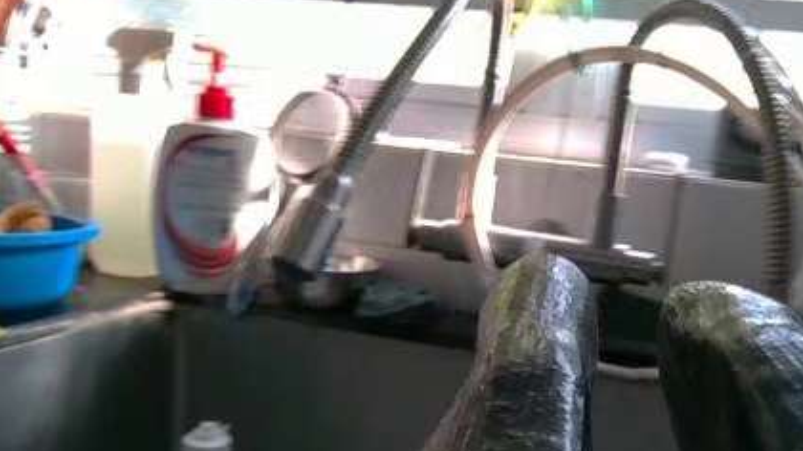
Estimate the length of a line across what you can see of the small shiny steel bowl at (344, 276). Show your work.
True size ≈ 5.3 cm
Opposite edges: (315, 306), (365, 256)
Apparent size = √((365 − 315)² + (306 − 256)²) = 71 px
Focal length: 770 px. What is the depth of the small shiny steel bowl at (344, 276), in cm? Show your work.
Distance = focal length × true size / apparent size = 770 × 5.3 / 71 = 57.5 cm
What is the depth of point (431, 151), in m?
0.58
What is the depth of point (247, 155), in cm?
57.5
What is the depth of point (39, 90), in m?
0.64
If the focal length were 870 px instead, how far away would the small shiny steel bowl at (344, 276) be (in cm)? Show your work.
Distance = focal length × true size / apparent size = 870 × 5.3 / 71 = 64.9 cm
